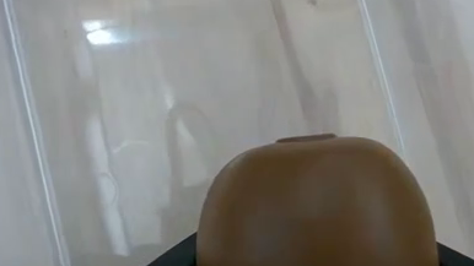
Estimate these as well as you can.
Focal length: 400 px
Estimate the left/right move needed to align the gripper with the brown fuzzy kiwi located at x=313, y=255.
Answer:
0.4 cm left
